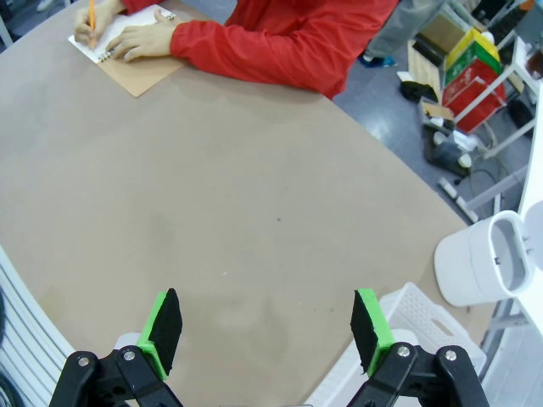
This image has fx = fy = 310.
The spot at [403, 147] sits 5.7 ft from the camera.
The distance between the camera and the spot at [445, 91] comes out to 6.4 ft.
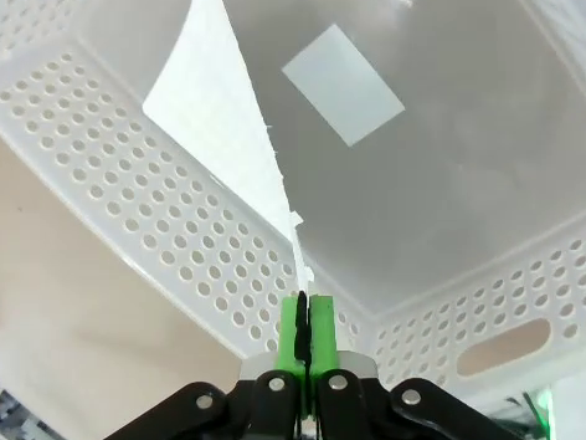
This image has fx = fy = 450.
The spot at [540, 153] sits 0.6 ft from the camera.
The distance between the camera and the spot at [543, 377] comes out to 0.6 ft.
